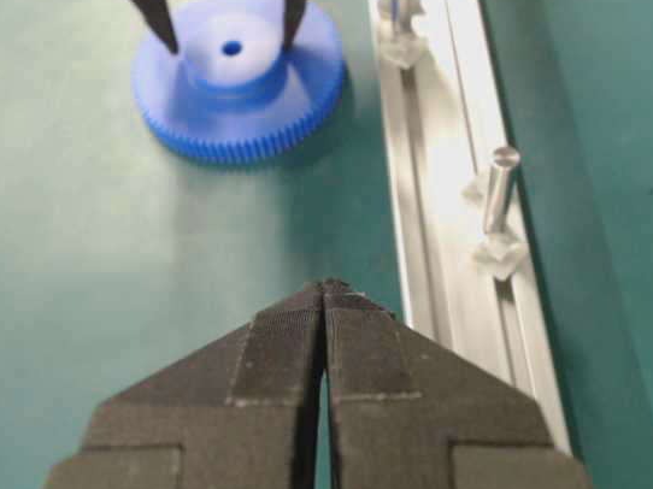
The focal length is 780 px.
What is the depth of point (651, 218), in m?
0.374
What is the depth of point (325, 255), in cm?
38.3
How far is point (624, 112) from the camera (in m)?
0.404
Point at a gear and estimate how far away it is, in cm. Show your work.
Location: (234, 100)
Edge pixels: (141, 108), (340, 42)
Size in pixels = sqrt((340 - 141)^2 + (108 - 42)^2) = 210 px
Real size ≈ 11.3 cm
Depth = focal length * real size / size in pixels = 780 * 11.3 / 210 = 42.0 cm
